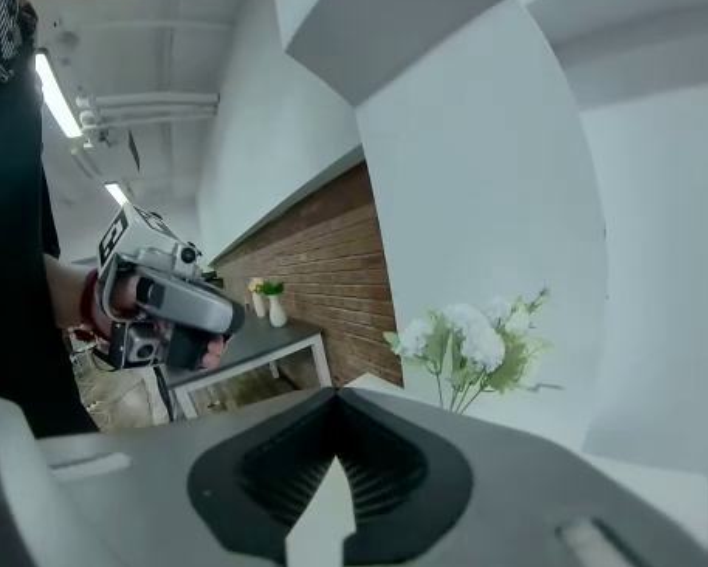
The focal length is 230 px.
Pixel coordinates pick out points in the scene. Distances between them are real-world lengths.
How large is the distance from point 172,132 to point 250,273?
85.18 inches

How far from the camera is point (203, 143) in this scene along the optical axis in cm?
240.3

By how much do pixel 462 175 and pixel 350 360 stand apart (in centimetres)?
99.8

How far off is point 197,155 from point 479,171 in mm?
3979

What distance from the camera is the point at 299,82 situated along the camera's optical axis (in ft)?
2.271

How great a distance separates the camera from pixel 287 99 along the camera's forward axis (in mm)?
777

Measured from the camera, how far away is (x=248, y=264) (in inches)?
87.84

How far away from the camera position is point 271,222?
1.507m

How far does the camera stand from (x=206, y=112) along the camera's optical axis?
168.1 cm

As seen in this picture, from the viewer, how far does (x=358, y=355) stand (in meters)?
1.085

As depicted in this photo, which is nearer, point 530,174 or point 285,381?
point 530,174

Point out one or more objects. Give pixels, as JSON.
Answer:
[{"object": "white flowers", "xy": [470, 341]}]

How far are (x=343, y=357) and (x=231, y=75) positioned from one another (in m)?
2.123

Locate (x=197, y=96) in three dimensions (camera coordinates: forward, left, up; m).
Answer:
(1.480, 1.405, 1.699)

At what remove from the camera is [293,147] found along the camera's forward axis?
827mm

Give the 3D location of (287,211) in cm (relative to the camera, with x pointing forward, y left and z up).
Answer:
(129.3, 39.1, 42.5)

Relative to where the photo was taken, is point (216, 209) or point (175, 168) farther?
point (175, 168)

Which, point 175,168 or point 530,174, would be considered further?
point 175,168
